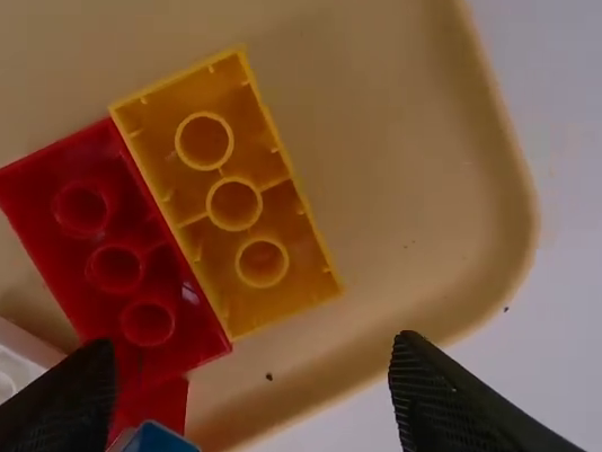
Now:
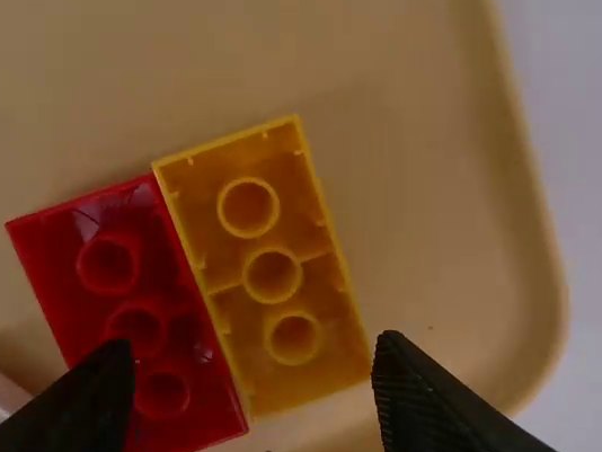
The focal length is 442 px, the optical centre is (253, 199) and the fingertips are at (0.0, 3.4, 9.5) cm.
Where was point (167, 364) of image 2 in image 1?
[149, 296]
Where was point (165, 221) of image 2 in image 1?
[127, 160]
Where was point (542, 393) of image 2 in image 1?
[520, 298]
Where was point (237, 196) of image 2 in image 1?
[193, 131]
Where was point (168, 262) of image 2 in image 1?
[138, 200]
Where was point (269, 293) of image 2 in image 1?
[234, 221]
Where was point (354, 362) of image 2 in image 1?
[321, 280]
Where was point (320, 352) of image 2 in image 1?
[288, 273]
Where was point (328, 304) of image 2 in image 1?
[291, 228]
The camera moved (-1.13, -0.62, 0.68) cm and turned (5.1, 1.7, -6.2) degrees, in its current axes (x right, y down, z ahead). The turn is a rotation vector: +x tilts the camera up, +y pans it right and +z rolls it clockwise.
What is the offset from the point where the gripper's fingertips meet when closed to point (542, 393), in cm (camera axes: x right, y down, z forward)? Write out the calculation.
Match in image 1: (520, 298)
Lens distortion: small
Corrected for the turn = (520, 298) rotated by (-5.1, -1.7, 6.2) degrees = (495, 366)
Shift in x = 495 − 542 = -47 px
Pixels from centre = 495 − 253 = 242 px
Depth = (focal length × move right − pixels from centre × move ahead) ÷ shift = (442 × (-1.13) − 242 × 0.68) ÷ (-47) = (-499.46 − 164.56) ÷ (-47) = -664.02 ÷ (-47) = 14.1 cm
Right of the camera ≈ 9.4 cm
Down from the camera ≈ 6.3 cm
Offset = (right, down, depth) − fingertips = (9.4, 6.3, 14.1) − (0.0, 3.4, 9.5) = (9.4, 2.9, 4.6) cm
If I closed now, would that point be between the fingertips? no
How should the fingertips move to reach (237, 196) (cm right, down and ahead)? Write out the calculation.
Match in image 1: (193, 131)
Lens distortion: small
Corrected for the turn = (193, 131) rotated by (-5.1, -1.7, 6.2) degrees = (186, 164)
Shift in x = 186 − 237 = -51 px
Pixels from centre = 186 − 253 = -67 px
Depth = (focal length × move right − pixels from centre × move ahead) ÷ shift = (442 × (-1.13) − (-67) × 0.68) ÷ (-51) = (-499.46 − (-45.56)) ÷ (-51) = -453.9 ÷ (-51) = 8.9 cm
Right of the camera = (x − centre x) × depth ÷ focal length = (237 − 253) × 8.9 ÷ 442 = -0.3 cm
Down from the camera = (y − centre y) × depth ÷ focal length = (196 − 199) × 8.9 ÷ 442 = -0.1 cm
Offset = (right, down, depth) − fingertips = (-0.3, -0.1, 8.9) − (0.0, 3.4, 9.5) = (-0.3, -3.5, -0.6) cm
If I closed now, would that point be between the fingertips? no
